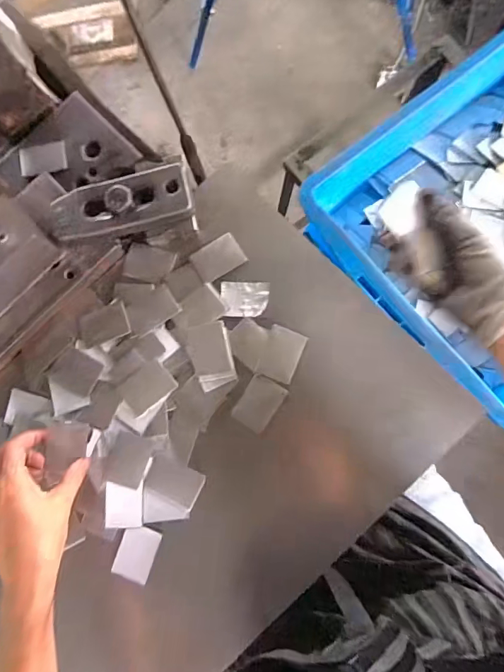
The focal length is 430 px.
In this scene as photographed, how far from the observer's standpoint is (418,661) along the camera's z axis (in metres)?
0.223

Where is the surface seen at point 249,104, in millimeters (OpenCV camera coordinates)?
(-7, -701, 1296)

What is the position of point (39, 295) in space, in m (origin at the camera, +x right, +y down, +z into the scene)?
(-0.208, -0.040, 0.417)

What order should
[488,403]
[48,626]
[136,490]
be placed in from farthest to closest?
[488,403], [136,490], [48,626]

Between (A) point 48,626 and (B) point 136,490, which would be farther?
(B) point 136,490

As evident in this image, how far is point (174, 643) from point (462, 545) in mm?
354

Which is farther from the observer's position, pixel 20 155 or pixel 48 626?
pixel 20 155

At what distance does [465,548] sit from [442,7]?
1513mm

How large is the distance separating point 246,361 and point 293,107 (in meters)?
1.138

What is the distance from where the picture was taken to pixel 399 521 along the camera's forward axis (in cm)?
43.0

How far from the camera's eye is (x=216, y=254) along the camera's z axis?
42.5cm

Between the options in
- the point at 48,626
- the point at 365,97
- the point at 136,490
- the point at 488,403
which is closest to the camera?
the point at 48,626

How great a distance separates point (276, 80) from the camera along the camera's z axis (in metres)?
1.324

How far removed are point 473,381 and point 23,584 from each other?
44.1 centimetres

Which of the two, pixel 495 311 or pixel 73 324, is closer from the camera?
pixel 495 311

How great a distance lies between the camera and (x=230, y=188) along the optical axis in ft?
1.460

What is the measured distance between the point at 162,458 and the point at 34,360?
16.4 cm

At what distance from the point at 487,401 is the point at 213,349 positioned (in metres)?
0.286

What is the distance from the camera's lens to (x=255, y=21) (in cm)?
139.6

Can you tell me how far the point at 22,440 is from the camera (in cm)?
36.8

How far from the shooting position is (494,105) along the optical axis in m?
0.587

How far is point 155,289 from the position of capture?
1.398 ft

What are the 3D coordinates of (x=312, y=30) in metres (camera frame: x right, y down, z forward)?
(0.189, -0.967, 1.358)
